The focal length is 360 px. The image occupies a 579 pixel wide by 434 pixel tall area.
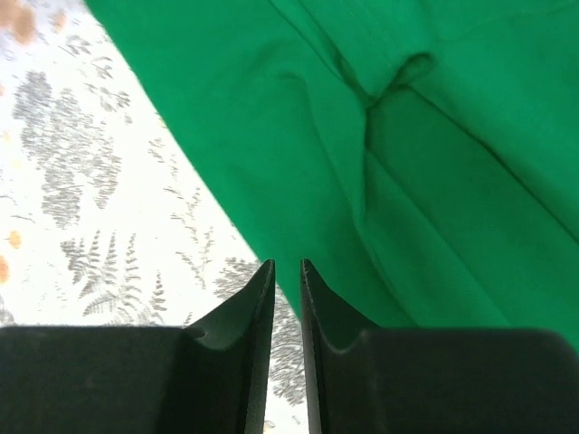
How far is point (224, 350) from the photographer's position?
0.044 meters

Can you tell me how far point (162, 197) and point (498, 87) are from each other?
203 mm

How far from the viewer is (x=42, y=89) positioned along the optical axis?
0.971 ft

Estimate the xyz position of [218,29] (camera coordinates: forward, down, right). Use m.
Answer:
(0.207, -0.113, -0.042)

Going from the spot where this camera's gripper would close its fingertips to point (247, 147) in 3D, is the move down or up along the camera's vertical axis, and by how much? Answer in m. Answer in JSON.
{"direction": "up", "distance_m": 0.061}

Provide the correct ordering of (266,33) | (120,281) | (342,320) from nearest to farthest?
(342,320)
(266,33)
(120,281)

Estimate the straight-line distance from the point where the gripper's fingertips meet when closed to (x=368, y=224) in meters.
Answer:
0.050

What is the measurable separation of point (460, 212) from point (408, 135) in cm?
4.3

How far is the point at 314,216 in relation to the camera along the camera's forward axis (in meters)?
0.187

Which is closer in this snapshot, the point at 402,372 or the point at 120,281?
the point at 402,372

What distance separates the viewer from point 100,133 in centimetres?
26.6

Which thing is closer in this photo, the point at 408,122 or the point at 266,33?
the point at 408,122

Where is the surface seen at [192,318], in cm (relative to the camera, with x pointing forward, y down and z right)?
(23.4, 6.4, -6.4)

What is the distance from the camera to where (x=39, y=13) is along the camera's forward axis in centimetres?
29.4

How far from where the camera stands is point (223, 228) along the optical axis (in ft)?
0.723

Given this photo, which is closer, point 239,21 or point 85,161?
point 239,21

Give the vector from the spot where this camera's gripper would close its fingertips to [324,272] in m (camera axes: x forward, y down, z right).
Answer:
(0.036, 0.008, 0.019)

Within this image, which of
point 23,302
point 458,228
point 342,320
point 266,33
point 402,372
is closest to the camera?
point 402,372

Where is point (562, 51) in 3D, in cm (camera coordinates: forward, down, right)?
(14.2, -6.8, 11.0)

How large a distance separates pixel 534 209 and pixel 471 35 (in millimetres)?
80

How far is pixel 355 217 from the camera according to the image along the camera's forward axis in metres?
0.174

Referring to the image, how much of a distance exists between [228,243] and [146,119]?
108 mm

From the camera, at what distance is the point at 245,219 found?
209 mm

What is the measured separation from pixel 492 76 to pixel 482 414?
16.2 centimetres

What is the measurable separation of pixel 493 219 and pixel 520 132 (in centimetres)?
3.8

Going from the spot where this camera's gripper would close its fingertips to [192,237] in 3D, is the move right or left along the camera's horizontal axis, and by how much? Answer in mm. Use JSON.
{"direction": "left", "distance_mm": 62}

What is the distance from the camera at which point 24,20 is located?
0.993ft
